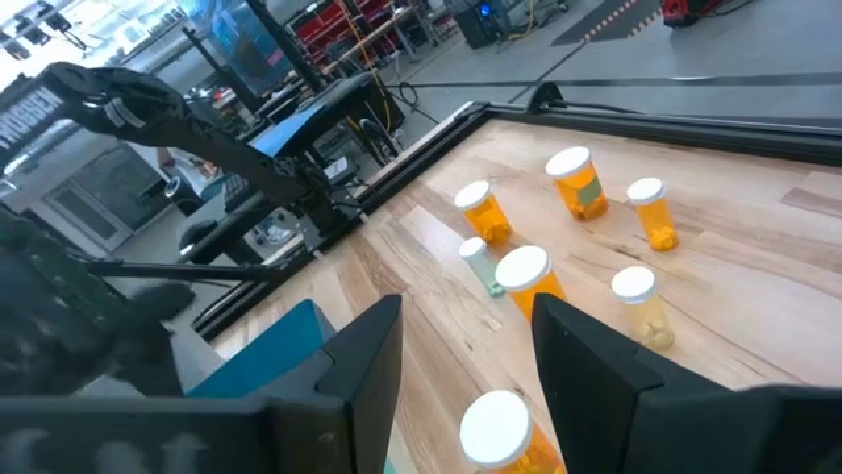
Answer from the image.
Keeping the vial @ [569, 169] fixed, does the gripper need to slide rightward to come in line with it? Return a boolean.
True
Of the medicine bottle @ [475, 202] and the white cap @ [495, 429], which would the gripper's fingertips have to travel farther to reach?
The medicine bottle.
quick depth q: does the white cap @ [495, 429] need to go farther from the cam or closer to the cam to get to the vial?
Farther.
